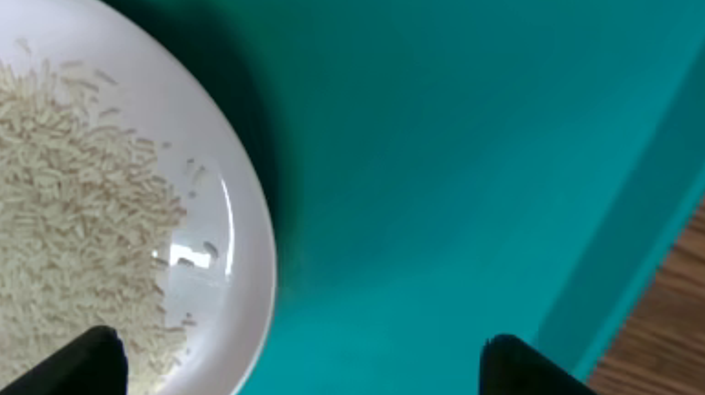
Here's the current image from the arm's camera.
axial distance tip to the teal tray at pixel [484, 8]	0.11m
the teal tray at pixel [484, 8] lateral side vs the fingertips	right
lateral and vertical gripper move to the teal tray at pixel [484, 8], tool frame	right 0.05m / up 0.03m
